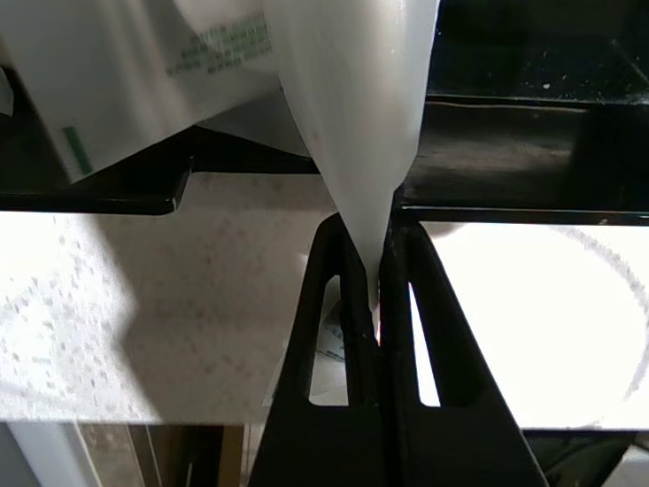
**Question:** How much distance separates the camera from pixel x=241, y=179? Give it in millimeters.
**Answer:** 173 mm.

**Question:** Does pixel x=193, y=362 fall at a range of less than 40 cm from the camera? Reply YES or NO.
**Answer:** YES

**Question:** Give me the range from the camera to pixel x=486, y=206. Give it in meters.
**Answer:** It's about 0.148 m away.

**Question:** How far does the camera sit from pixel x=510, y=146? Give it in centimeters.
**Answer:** It's 16.6 cm away.

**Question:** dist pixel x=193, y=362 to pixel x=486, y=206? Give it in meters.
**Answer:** The distance is about 0.136 m.

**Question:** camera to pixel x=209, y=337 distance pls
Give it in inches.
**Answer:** That's 8.6 in.

